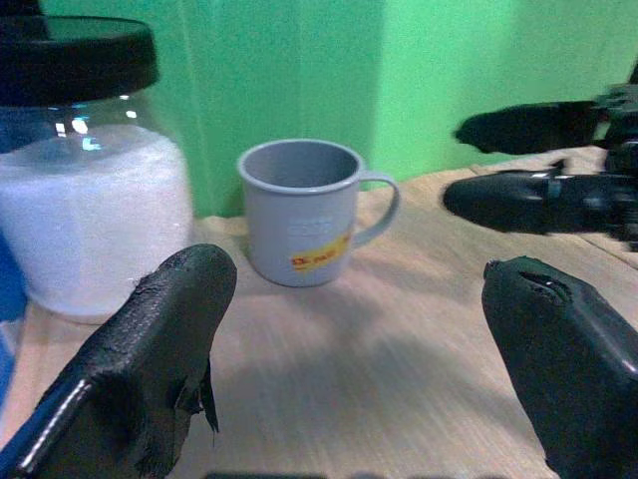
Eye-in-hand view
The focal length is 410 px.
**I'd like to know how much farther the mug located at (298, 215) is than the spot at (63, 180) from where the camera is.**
approx. 0.058 m

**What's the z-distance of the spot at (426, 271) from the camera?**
approx. 0.308 m

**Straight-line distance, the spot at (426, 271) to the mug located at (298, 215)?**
approx. 0.116 m

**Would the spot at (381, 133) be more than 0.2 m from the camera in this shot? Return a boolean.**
true

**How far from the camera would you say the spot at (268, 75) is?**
approx. 0.303 m

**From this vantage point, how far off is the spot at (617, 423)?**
approx. 0.061 m

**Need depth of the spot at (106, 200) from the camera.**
approx. 0.208 m

